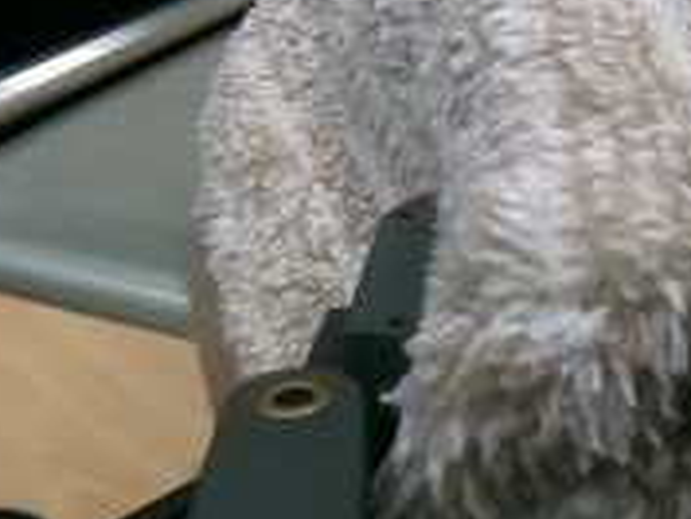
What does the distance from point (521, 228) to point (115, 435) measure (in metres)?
0.358

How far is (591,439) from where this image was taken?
0.063 metres

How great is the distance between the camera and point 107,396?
1.388 feet

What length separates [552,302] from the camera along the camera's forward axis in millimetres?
66

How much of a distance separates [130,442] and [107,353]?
69 millimetres

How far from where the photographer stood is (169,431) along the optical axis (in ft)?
1.310

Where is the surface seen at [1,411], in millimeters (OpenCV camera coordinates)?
(-150, 68, 421)

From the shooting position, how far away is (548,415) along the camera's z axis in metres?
0.063

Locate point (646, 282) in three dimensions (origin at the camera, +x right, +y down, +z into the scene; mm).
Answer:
(24, 2, 64)

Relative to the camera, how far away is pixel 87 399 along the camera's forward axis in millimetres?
423

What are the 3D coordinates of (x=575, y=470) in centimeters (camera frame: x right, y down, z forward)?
(1.8, 1.6, 6.4)

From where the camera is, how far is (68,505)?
370mm

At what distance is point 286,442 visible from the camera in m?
0.068

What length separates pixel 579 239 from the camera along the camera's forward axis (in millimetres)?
68

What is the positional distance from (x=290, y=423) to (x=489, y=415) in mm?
16
